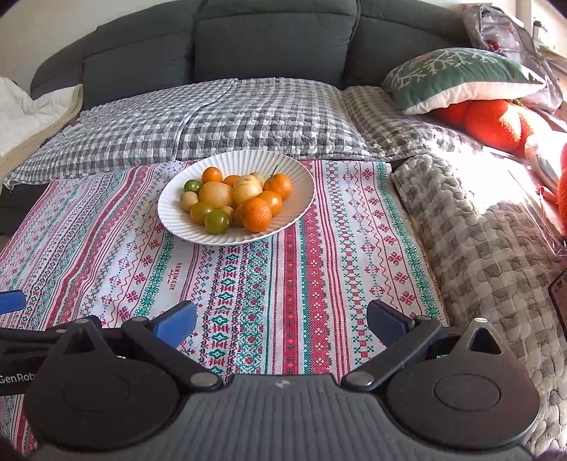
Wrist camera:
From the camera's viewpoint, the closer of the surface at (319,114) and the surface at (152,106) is the surface at (319,114).
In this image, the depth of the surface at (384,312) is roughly 10.8 cm.
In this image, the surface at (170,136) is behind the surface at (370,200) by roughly 8.7 cm.
